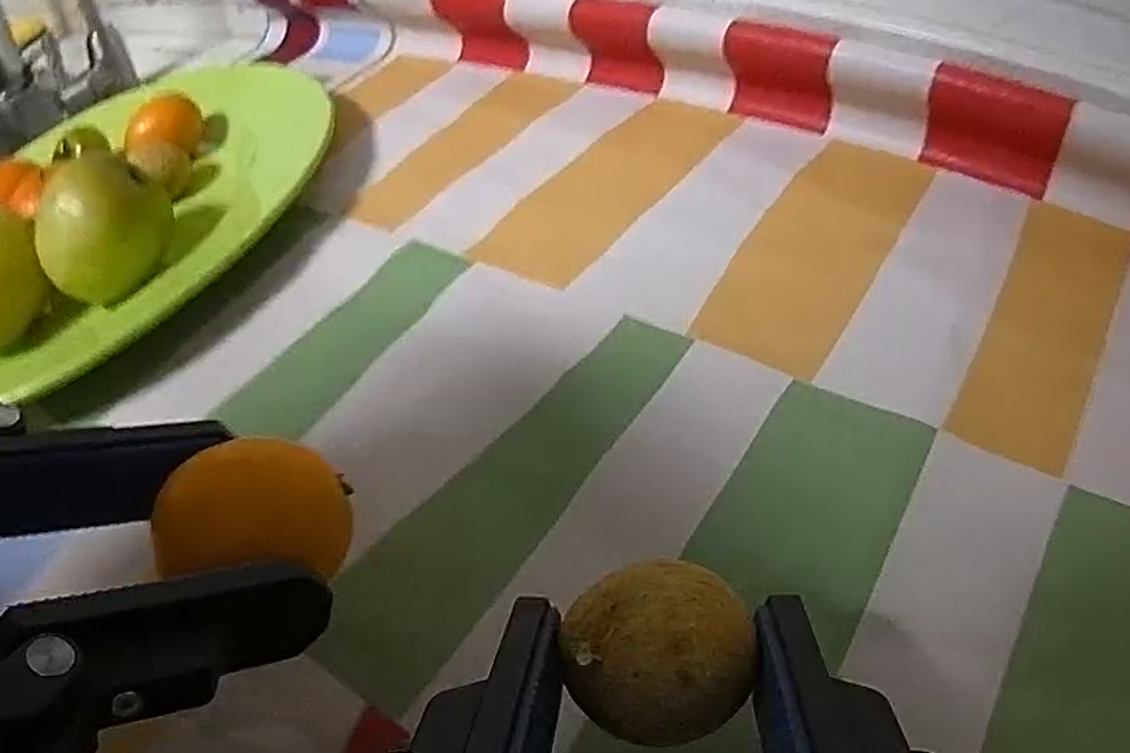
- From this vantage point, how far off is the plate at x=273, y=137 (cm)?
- ~27.6 centimeters
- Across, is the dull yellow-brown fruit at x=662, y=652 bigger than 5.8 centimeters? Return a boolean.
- false
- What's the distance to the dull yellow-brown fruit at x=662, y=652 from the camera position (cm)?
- ~10.4 centimeters
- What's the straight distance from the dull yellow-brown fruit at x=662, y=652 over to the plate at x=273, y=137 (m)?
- ~0.262 meters
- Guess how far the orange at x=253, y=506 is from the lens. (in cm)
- ~11.7 centimeters
